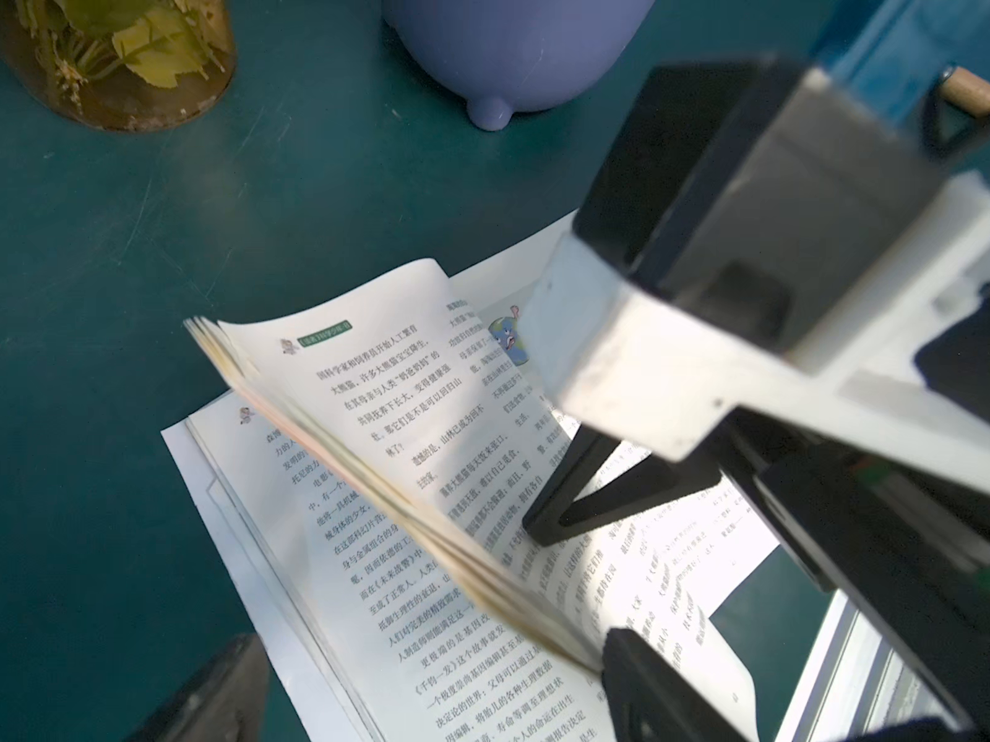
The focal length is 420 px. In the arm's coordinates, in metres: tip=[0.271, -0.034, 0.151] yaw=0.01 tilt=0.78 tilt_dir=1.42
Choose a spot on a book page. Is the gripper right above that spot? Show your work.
Book page: at (391, 359)
Where the gripper would land: (399, 562)
Error right in the image ≈ -0.007 m
Error up in the image ≈ 0.107 m
Image right, in the arm's axes = (cos(yaw), sin(yaw)) = (cos(0.01), sin(0.01)) = (1.000, 0.010)
Image up, in the arm's axes = (-sin(yaw), cos(yaw)) = (-0.010, 1.000)
Move = error right · image right + error up · image up = -0.007 · (1.000, 0.010) + 0.107 · (-0.010, 1.000) = (-0.008, 0.107) m
Goal = tip + move = (0.271, -0.034) + (-0.008, 0.107) = (0.263, 0.073) m
Distance to move = √((-0.008)² + 0.107²) = 0.107 m
Lined up (within 0.02 m)? 0.107 ≥ 0.02, so no
